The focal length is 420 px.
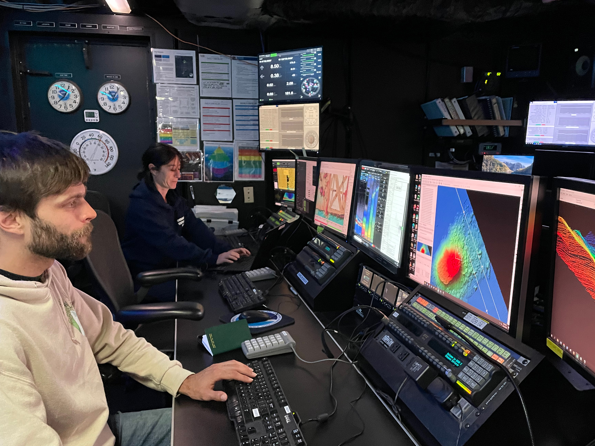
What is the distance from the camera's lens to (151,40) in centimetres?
357

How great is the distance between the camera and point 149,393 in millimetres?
1876

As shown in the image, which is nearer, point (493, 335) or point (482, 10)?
point (493, 335)

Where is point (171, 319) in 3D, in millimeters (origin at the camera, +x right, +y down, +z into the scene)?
(-589, 452, 1943)

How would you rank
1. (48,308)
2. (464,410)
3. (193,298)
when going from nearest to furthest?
(464,410) < (48,308) < (193,298)

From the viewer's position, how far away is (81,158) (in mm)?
1090

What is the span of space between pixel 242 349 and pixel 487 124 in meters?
3.48

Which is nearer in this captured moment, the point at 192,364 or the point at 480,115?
the point at 192,364

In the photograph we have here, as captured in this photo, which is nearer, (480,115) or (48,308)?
(48,308)

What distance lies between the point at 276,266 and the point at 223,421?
135 cm

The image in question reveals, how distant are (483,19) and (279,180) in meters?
2.20

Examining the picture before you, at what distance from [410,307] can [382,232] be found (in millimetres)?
367

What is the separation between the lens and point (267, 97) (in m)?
3.52

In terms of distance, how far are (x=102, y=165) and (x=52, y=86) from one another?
2.45ft

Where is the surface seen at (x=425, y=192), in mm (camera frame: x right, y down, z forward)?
(375, -88, 1241)

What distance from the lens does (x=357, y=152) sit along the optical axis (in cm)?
404

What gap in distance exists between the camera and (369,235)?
5.29 ft

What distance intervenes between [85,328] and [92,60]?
9.88ft

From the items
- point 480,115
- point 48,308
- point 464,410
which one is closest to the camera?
point 464,410

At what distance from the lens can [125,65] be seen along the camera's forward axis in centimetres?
364

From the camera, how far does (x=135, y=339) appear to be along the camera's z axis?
4.69ft

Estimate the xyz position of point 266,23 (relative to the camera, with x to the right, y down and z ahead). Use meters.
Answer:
(-0.24, -1.56, 3.34)

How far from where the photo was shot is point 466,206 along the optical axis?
41.2 inches
